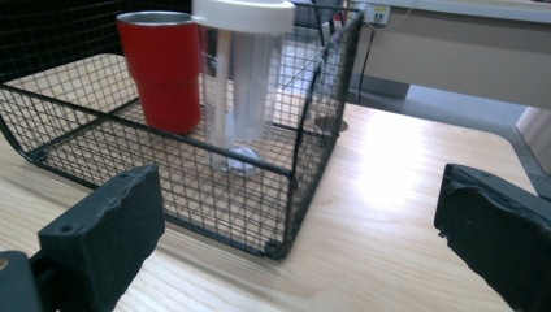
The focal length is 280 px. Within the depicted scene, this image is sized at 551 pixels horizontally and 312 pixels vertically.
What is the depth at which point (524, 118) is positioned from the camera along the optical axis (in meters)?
1.82

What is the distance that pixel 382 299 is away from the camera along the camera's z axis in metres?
0.21

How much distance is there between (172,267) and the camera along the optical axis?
22.7 cm

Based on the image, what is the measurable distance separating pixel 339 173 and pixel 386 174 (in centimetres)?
5.7

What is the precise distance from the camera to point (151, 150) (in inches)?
13.83

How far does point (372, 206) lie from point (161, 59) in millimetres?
270

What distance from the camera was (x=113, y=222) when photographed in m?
0.06

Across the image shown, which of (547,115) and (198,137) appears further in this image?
(547,115)

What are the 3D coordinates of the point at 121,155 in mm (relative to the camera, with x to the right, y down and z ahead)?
(-186, 0, 342)

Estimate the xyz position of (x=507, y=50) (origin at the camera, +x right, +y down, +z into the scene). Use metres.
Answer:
(1.056, -0.480, 1.274)

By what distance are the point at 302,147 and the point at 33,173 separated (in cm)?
30.7

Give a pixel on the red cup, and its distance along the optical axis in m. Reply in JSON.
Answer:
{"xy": [161, 68], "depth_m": 0.303}

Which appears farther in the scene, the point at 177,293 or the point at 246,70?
the point at 246,70

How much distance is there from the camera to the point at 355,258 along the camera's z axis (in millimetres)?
244

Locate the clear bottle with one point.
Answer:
[239, 85]

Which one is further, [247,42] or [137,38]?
[137,38]

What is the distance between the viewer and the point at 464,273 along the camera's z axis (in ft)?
0.77

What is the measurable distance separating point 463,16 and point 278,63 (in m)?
1.43

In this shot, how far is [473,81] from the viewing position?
4.548 feet
